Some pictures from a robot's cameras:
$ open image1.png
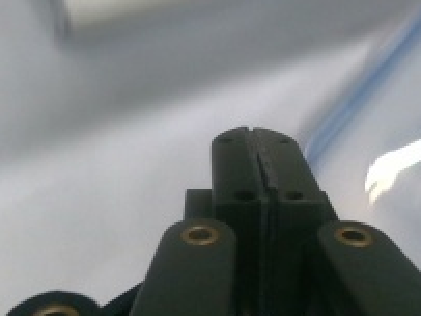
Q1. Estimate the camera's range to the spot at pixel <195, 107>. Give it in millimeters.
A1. Estimated at 180 mm.

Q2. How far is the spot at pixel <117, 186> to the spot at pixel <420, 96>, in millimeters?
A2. I get 138 mm.

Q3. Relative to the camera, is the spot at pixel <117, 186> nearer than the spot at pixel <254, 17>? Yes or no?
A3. Yes

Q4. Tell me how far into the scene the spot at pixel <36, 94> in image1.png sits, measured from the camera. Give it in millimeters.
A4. Depth: 173 mm.

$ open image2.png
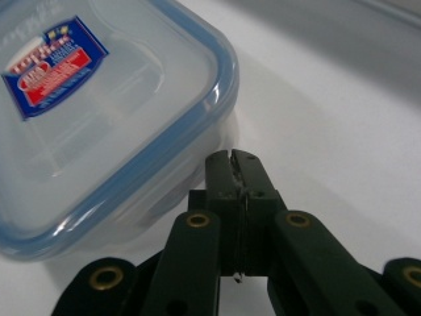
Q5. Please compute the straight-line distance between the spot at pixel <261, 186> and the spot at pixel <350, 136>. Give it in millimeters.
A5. roughly 71 mm

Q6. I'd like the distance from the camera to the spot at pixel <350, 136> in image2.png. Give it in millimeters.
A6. Depth: 131 mm.

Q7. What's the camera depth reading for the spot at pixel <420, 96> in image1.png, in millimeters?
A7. 200 mm from the camera.

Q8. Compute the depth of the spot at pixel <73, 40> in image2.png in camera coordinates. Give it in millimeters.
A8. Its depth is about 109 mm.

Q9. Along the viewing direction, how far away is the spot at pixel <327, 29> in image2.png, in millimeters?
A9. The spot at pixel <327, 29> in image2.png sits about 159 mm away.

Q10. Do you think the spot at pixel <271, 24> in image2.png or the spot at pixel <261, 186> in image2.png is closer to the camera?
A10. Going with the spot at pixel <261, 186> in image2.png.

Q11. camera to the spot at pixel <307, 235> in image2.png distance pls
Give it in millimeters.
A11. 65 mm.

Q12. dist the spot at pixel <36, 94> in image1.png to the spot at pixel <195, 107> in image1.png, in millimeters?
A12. Around 61 mm, point to point.

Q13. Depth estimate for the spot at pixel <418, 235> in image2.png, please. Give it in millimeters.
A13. Roughly 110 mm from the viewpoint.

